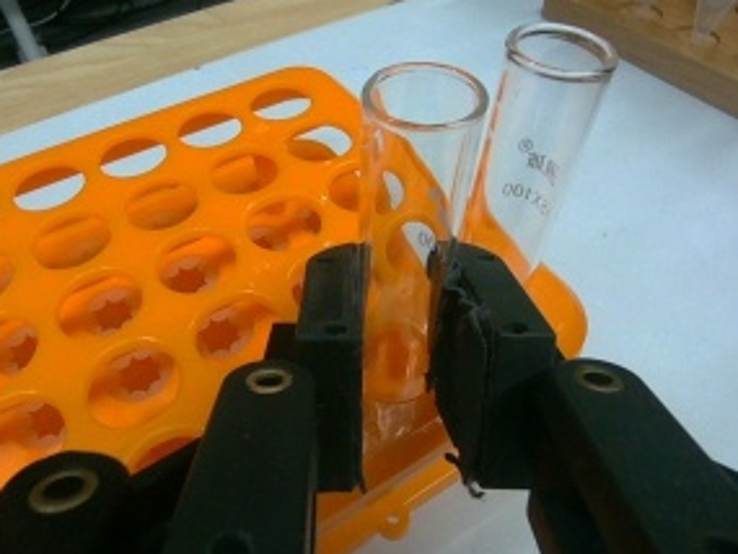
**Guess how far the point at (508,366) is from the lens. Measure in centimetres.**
7.4 centimetres or so.

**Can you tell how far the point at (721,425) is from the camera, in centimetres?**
The camera is 15.5 centimetres from the point at (721,425).

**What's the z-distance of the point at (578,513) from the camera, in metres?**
It's roughly 0.067 metres from the lens.

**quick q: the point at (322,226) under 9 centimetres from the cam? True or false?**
False

